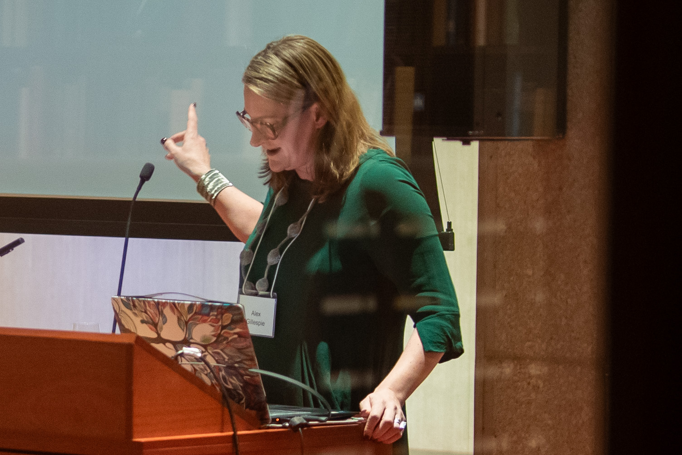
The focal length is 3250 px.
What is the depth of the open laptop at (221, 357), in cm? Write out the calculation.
Opposite edges: (111, 298), (332, 410)
True size ≈ 35.0 cm
Apparent size = √((332 − 111)² + (410 − 298)²) = 248 px
Distance from the camera = focal length × true size ÷ apparent size = 3250 × 35.0 ÷ 248 = 458.7 cm
